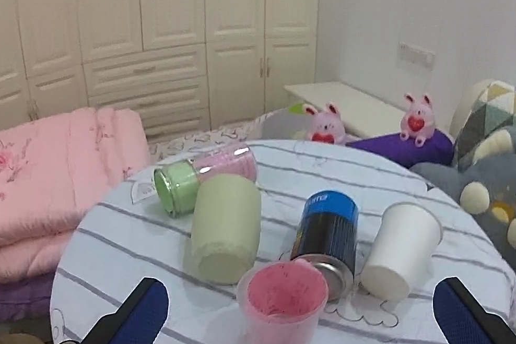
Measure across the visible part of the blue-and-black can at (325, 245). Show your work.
Physical span ≈ 5.8 cm
Endpoints: (294, 243), (355, 247)
Span in the image = √((355 - 294)² + (247 - 243)²) = 61 px
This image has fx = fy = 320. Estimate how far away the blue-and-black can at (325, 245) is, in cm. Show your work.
Depth = focal length · physical span / span in the image = 320 · 5.8 / 61 = 30.4 cm
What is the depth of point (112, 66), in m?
1.568
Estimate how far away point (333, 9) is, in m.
1.819
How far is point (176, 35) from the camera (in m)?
1.670
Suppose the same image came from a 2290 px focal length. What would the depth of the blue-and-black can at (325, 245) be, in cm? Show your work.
Depth = focal length · physical span / span in the image = 2290 · 5.8 / 61 = 217.7 cm
